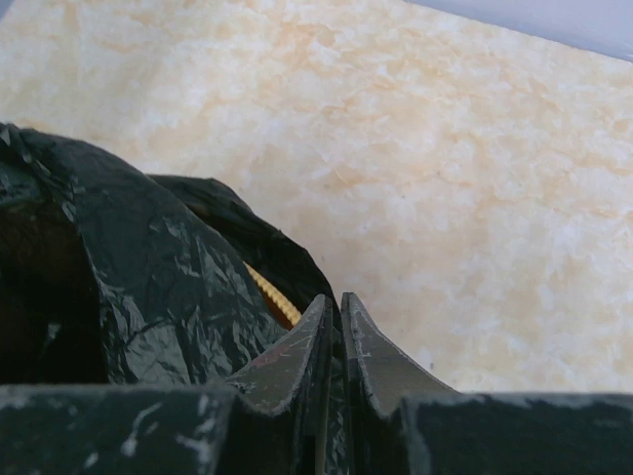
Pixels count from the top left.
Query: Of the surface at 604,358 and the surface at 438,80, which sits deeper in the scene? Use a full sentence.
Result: Measured from the camera, the farther of the surface at 604,358 and the surface at 438,80 is the surface at 438,80.
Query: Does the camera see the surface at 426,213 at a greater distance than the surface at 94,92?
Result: nope
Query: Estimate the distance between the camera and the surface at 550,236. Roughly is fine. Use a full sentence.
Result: From the lens, the surface at 550,236 is about 17 inches away.
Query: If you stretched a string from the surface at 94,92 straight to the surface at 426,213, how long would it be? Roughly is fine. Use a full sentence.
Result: Taking depth into account, the surface at 94,92 and the surface at 426,213 are 18 inches apart.
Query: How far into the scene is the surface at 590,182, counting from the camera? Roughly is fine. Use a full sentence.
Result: The distance from the camera to the surface at 590,182 is 18 inches.
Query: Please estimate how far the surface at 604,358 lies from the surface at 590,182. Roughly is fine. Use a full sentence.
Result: The segment joining the surface at 604,358 and the surface at 590,182 has a length of 7 inches.
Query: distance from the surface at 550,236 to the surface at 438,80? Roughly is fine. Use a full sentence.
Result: A straight line from the surface at 550,236 to the surface at 438,80 would be 9 inches long.
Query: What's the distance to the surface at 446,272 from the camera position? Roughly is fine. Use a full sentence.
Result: In this image, the depth of the surface at 446,272 is roughly 18 inches.
